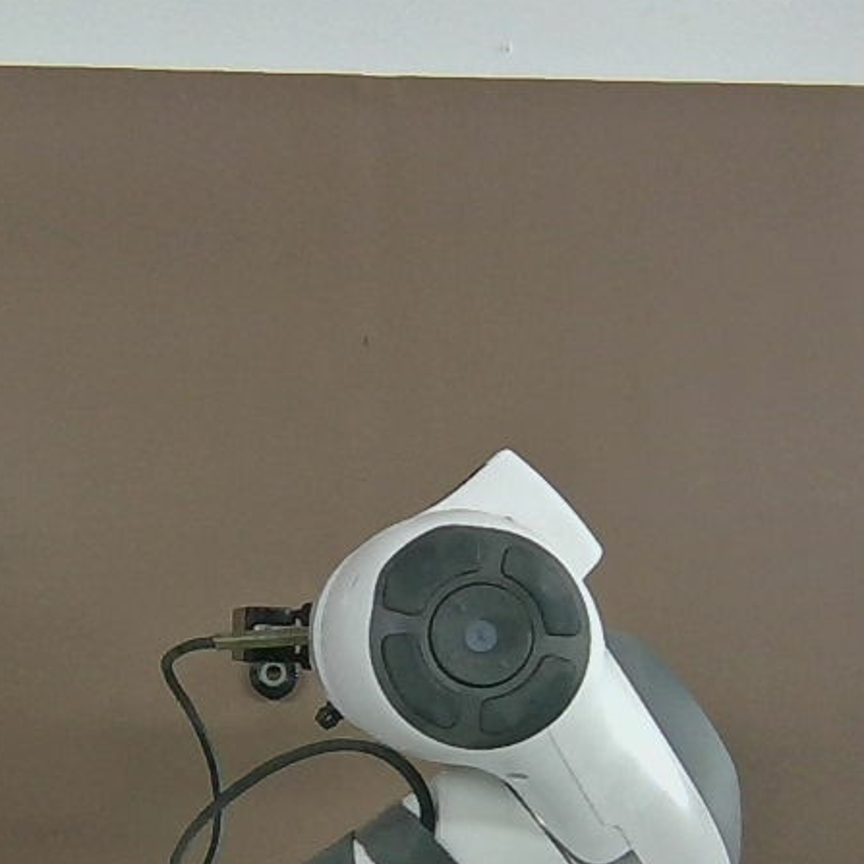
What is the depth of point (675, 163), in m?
0.925
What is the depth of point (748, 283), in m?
0.920
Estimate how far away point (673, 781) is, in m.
0.446
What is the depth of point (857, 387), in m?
0.898
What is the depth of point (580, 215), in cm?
92.1
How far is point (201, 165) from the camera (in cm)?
92.5
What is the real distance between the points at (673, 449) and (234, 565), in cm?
30.5
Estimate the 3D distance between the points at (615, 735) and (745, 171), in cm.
63.0
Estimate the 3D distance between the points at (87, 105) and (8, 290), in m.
0.145
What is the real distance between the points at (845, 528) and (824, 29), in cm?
36.1
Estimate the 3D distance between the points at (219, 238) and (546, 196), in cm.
22.9
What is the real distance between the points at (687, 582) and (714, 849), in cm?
45.3
